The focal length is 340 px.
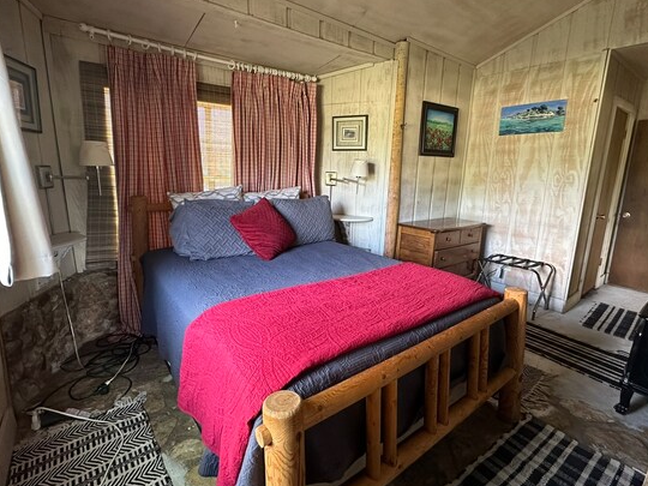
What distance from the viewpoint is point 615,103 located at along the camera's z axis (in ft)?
9.90

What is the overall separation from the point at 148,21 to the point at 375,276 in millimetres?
2108

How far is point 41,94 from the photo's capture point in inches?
79.7

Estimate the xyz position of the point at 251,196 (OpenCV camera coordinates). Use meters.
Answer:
(-0.62, -0.40, 2.87)

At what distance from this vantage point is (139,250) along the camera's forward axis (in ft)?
8.23

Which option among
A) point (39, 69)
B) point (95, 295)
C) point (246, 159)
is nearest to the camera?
point (39, 69)

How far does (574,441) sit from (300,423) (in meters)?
1.63

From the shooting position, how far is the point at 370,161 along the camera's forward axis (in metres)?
3.25

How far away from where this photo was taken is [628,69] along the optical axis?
309cm

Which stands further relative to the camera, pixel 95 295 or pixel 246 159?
pixel 246 159

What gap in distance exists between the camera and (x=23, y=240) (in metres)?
1.25

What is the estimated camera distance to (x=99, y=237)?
2.43 metres

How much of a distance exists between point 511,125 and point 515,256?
1.30 metres

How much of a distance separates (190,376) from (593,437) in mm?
1967

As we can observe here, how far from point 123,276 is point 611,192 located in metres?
4.64

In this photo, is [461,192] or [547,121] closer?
[547,121]

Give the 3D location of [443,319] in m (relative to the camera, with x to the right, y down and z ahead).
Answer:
(0.52, 0.34, 1.51)

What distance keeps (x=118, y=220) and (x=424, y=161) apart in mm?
2680

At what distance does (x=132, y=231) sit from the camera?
2.46 meters

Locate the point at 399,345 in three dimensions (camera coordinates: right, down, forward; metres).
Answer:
(0.28, 0.39, 1.30)

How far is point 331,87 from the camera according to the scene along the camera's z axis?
11.0 feet

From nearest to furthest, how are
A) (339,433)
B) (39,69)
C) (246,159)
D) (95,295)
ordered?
1. (339,433)
2. (39,69)
3. (95,295)
4. (246,159)

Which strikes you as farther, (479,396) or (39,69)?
(39,69)
